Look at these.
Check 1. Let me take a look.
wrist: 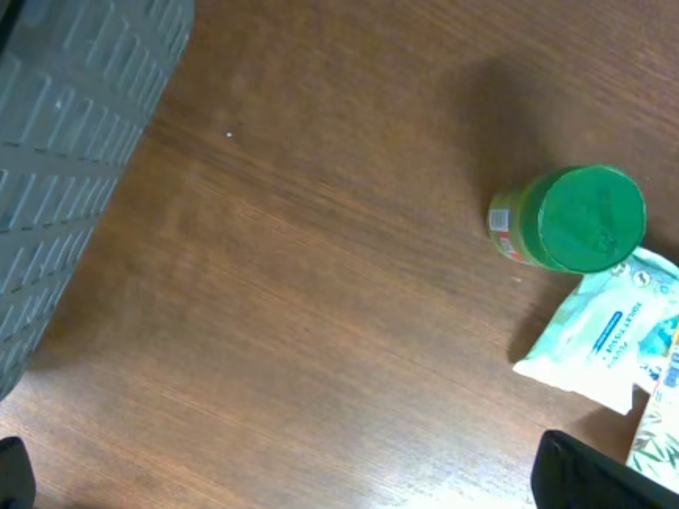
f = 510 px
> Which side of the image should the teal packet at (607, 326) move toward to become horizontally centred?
Left.
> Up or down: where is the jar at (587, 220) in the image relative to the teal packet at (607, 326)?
Up.
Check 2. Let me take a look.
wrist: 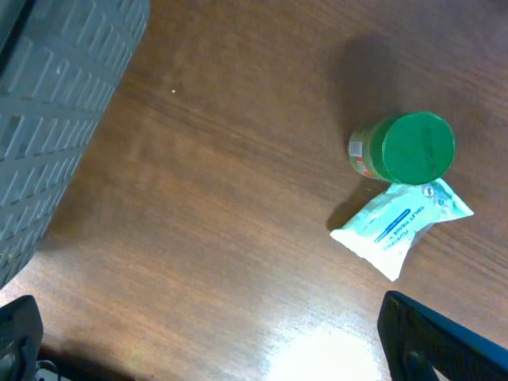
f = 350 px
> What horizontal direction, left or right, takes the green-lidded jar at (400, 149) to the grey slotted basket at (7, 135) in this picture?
Left.
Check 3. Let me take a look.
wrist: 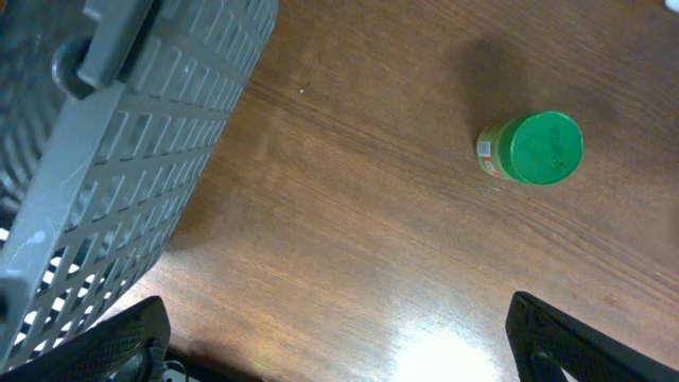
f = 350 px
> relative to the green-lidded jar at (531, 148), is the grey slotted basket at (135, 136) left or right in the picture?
Left.
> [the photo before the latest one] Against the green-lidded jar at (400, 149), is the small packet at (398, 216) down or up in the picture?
Down.
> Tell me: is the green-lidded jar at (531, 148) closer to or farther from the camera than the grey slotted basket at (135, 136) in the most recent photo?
Farther.
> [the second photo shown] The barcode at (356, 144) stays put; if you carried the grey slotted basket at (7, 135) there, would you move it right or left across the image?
Right.
